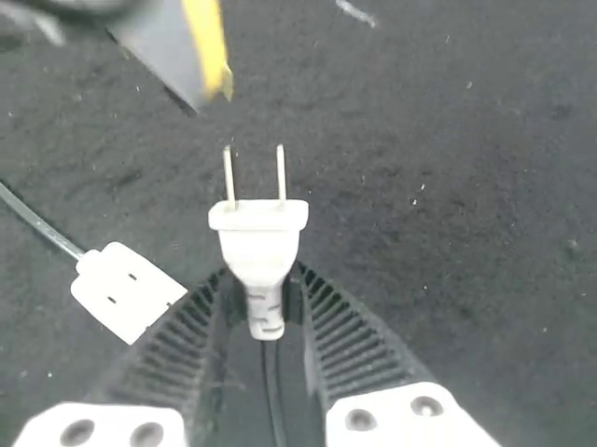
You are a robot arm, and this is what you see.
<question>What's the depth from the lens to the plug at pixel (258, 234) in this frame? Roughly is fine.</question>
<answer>11 centimetres from the camera.</answer>
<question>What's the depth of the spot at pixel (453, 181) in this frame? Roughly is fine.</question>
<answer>23 centimetres from the camera.</answer>
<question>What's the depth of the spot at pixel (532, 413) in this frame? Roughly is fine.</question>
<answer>18 centimetres from the camera.</answer>
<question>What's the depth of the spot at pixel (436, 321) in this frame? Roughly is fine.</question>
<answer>20 centimetres from the camera.</answer>
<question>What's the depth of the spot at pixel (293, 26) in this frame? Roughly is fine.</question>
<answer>26 centimetres from the camera.</answer>
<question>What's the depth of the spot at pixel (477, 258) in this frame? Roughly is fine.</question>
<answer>21 centimetres from the camera.</answer>
